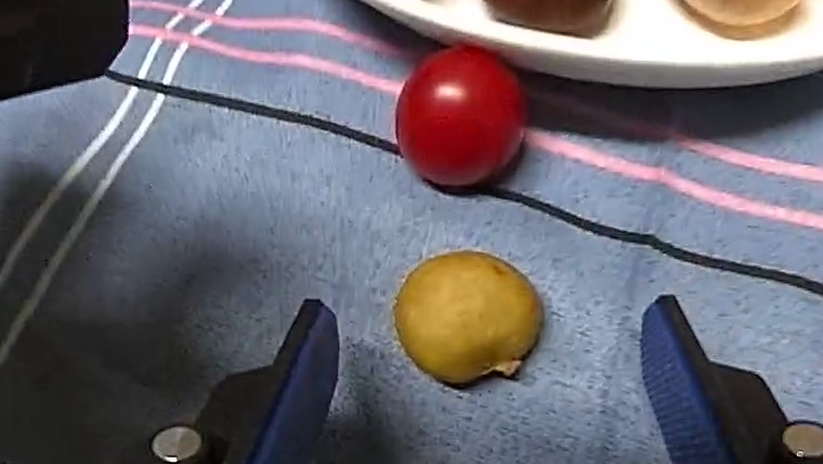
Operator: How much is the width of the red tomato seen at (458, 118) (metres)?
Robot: 0.031 metres
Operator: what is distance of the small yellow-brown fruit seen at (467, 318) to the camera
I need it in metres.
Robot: 0.124 metres
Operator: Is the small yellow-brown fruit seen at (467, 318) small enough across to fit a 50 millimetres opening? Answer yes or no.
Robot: yes
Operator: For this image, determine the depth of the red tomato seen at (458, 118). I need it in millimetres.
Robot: 149 millimetres
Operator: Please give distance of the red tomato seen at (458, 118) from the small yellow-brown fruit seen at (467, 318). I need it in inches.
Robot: 1.8 inches
